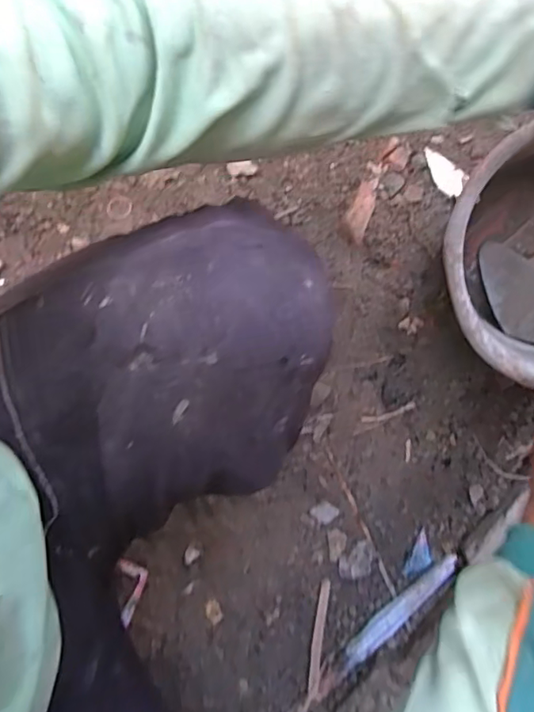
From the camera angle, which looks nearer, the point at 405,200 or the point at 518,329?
the point at 518,329

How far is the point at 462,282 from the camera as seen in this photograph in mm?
493

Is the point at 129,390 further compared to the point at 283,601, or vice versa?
the point at 283,601

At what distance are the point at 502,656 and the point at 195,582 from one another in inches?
18.61

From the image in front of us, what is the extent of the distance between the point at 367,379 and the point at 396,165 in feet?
0.963

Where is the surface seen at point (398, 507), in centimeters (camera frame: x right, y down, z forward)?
(16.4, 17.8, 68.9)

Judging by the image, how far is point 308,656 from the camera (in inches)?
26.81

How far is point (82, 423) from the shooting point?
0.336m

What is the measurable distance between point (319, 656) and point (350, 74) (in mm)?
634

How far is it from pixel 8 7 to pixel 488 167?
41.2 cm

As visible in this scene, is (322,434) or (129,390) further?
(322,434)

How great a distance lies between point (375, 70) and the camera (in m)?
0.256

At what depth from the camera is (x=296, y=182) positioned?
0.711m

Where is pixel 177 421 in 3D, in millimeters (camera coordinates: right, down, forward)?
(-47, 33, 322)

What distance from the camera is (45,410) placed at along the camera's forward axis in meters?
0.340

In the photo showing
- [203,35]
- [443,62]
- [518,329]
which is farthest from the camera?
[518,329]

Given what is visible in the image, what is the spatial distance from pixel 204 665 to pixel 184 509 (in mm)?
165

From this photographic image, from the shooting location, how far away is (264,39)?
0.775 feet

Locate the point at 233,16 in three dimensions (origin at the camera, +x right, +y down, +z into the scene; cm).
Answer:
(-1.6, -15.6, 23.1)

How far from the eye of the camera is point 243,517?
707 mm

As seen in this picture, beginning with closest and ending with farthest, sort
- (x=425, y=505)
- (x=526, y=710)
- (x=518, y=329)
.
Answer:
(x=526, y=710) < (x=518, y=329) < (x=425, y=505)

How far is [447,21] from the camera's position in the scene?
0.246 meters

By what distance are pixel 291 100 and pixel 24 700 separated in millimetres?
341
